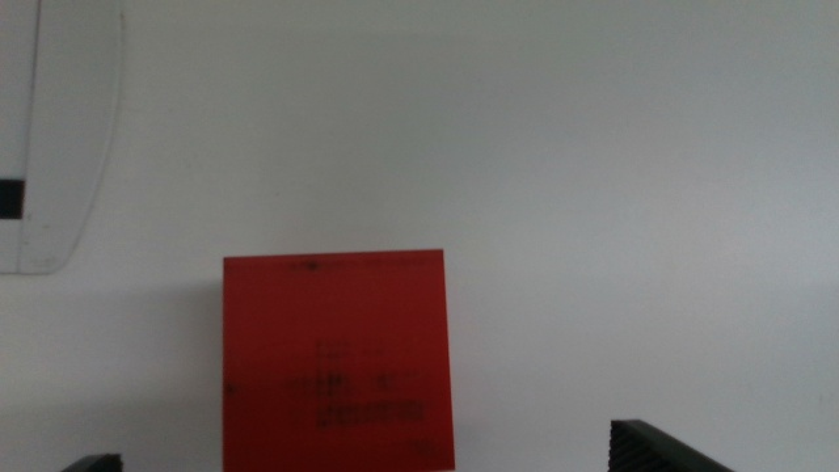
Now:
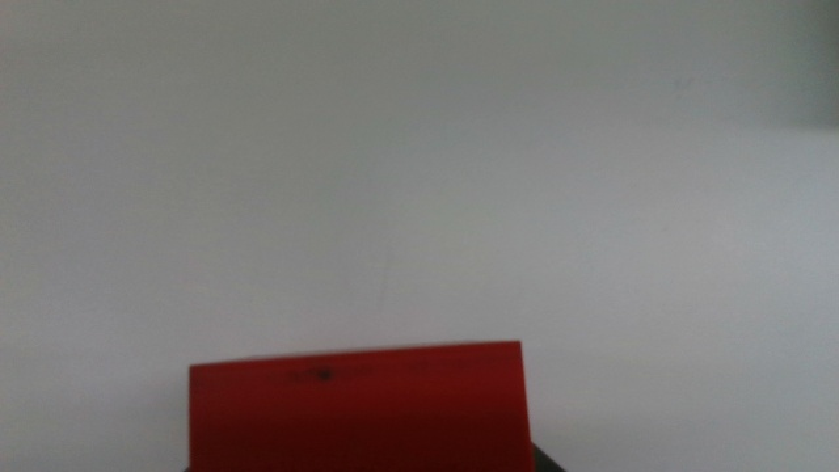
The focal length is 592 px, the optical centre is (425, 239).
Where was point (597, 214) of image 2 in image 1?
out of view
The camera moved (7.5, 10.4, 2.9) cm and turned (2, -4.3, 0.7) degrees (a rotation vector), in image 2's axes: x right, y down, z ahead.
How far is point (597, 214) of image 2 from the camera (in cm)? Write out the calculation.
Same point in image 1: out of view, so can't triangulate
Depth ≈ 13.9 cm
